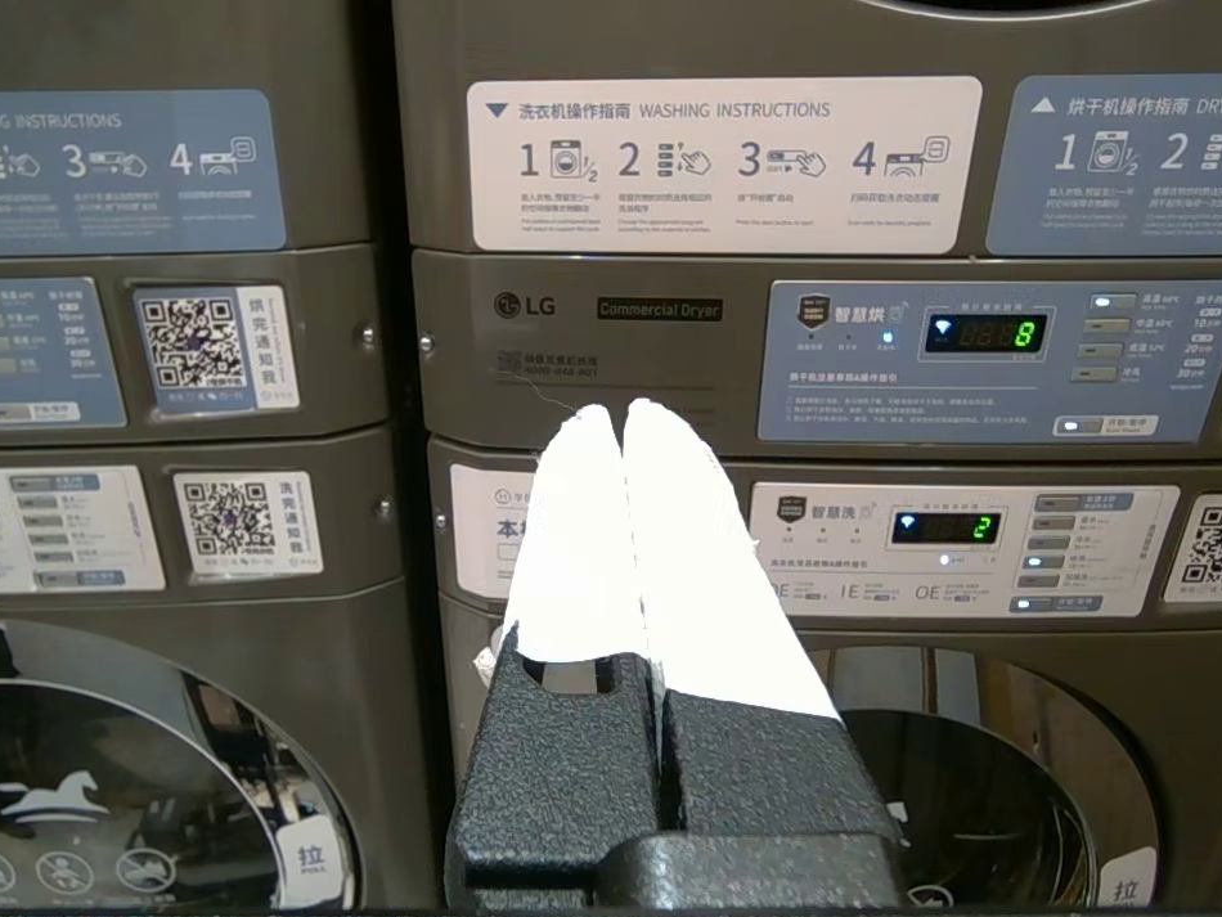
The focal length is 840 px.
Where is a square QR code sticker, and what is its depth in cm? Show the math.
Pixel: (247, 509)
Edges: (185, 528), (315, 519)
Apparent size = √((315 − 185)² + (528 − 519)²) = 130 px
Real size ≈ 9.7 cm
Depth = focal length × real size / apparent size = 840 × 9.7 / 130 = 62.7 cm
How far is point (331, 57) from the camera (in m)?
0.51
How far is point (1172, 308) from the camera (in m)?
0.50
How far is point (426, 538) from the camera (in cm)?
68.4
